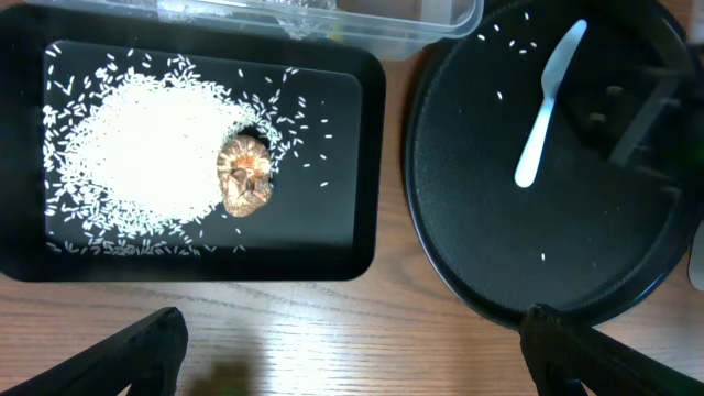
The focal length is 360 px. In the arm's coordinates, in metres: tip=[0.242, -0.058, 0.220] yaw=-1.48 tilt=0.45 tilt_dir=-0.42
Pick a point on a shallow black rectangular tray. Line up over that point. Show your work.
Shallow black rectangular tray: pixel (309, 234)
Going straight down, the gripper lands at: (294, 218)
Gap right in the image: about 0.013 m
Gap up in the image: about -0.015 m
Image right, in the arm's axes = (cos(yaw), sin(yaw)) = (cos(-1.48), sin(-1.48)) = (0.091, -0.996)
Image up, in the arm's axes = (-sin(yaw), cos(yaw)) = (0.996, 0.091)
Move = gap right * image right + gap up * image up = 0.013 * (0.091, -0.996) + (-0.015) * (0.996, 0.091) = (-0.014, -0.014) m
New position = tip + move = (0.242, -0.058) + (-0.014, -0.014) = (0.228, -0.072) m
Length of the move = sqrt((-0.014)^2 + (-0.014)^2) = 0.01980 m
Lined up before moving (within 0.02 m)? 0.01980 < 0.02, so yes
